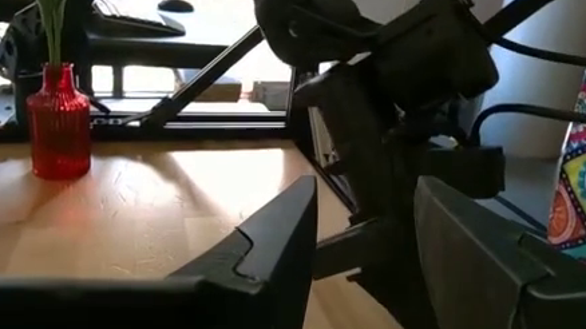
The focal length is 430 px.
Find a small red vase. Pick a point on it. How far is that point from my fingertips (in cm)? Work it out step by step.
Where the fingertips would meet: at (367, 196), depth ≈ 11.0 cm
Small red vase: at (58, 104), depth ≈ 46.3 cm
Ahead = object depth - fingertip depth = 46.3 - 11.0 = 35.3 cm
Right of the fingertips ≈ -30.1 cm
Down from the fingertips ≈ -3.6 cm
Straight-line distance = √(ahead² + right² + down²) = √(35.3² + (-30.1)² + (-3.6)²) = 46.5 cm
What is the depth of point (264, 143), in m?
0.67
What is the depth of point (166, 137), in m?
0.62
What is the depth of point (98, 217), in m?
0.43
